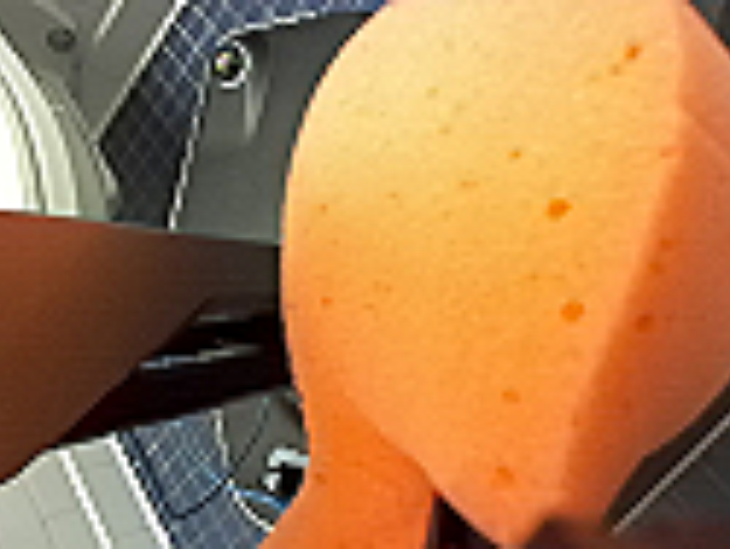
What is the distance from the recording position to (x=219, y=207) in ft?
2.094

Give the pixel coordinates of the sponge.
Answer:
[534, 248]

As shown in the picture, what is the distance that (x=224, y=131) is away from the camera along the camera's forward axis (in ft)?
2.118

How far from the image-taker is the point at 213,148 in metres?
0.653

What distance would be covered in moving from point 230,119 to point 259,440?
1.259ft

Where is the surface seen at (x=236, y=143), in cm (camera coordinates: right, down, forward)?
(-15.6, -16.0, 63.4)

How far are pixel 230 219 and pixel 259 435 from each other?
0.257 meters

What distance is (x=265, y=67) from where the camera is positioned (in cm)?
62.0

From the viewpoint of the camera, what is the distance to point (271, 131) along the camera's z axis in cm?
60.8

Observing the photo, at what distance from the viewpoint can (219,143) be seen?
649 mm

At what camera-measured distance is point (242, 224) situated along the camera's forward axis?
61.5 cm

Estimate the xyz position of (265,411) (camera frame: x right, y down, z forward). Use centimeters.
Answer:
(-10.0, 13.9, 52.2)

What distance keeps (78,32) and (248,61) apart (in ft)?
1.811

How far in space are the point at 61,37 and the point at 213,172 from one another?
56.9 centimetres

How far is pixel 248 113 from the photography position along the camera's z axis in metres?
0.628
